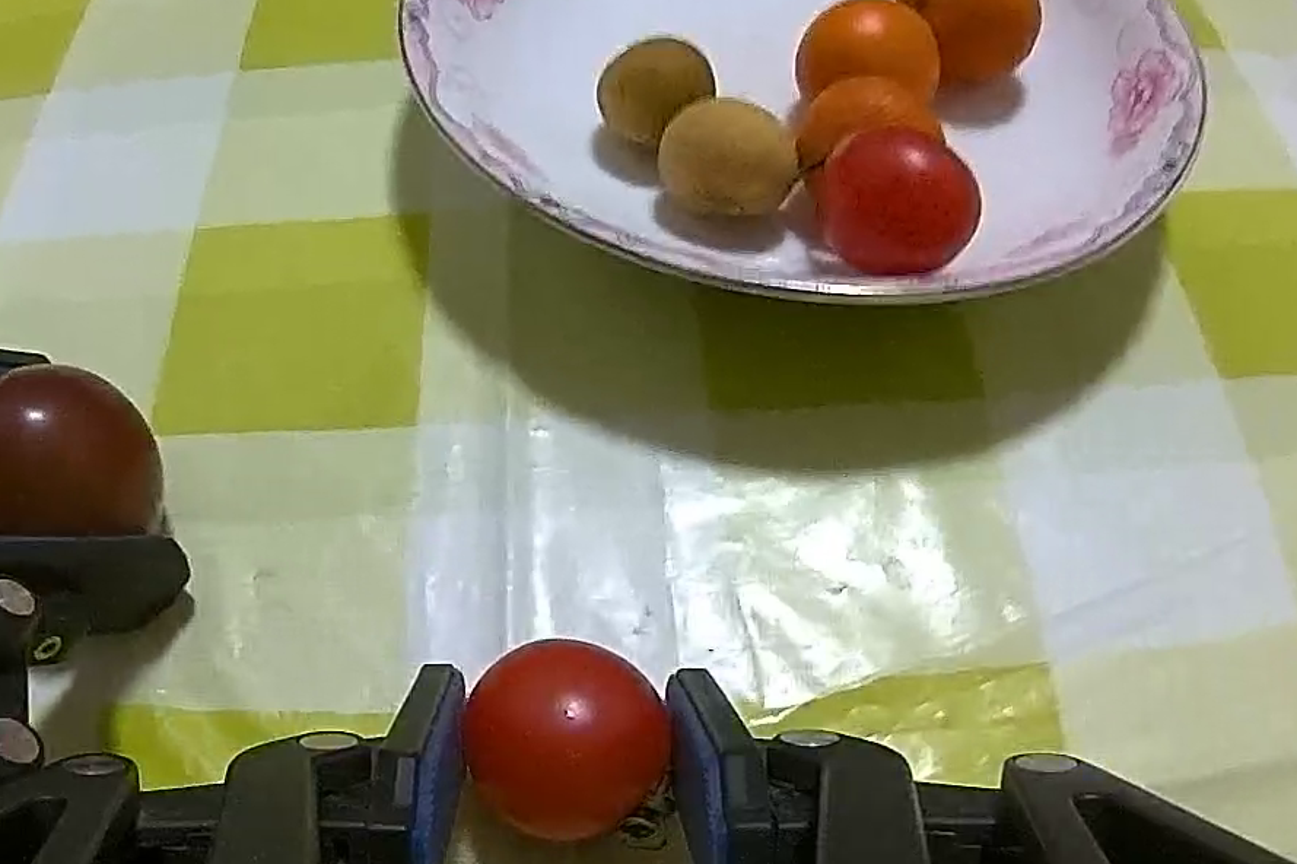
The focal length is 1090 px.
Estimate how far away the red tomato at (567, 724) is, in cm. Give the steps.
Real size ≈ 2.7 cm
Endpoints: (567, 639), (567, 842)
Size in the image = 842 - 639 = 203 px
Depth = focal length × real size / size in the image = 1090 × 2.7 / 203 = 14.5 cm
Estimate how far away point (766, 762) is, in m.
0.111
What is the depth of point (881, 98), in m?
0.199
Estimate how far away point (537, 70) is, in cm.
24.2
